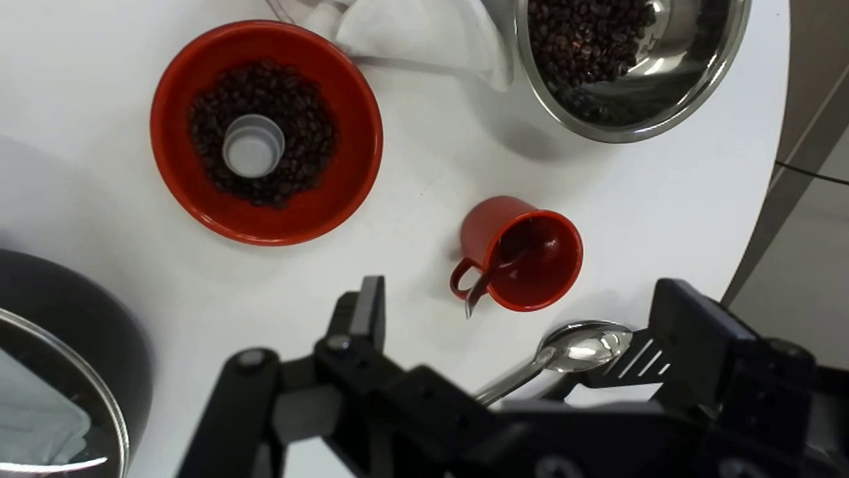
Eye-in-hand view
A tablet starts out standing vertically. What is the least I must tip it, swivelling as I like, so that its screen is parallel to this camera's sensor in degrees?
~67°

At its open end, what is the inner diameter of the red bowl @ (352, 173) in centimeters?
~15 centimetres

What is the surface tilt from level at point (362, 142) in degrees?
~65°

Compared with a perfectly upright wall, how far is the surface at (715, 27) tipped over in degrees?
~11°

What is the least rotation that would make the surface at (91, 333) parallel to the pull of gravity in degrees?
~10°

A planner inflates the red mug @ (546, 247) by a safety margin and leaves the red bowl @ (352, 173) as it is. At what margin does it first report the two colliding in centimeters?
~10 centimetres

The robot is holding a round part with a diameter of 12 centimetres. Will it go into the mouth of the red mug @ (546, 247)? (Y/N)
N

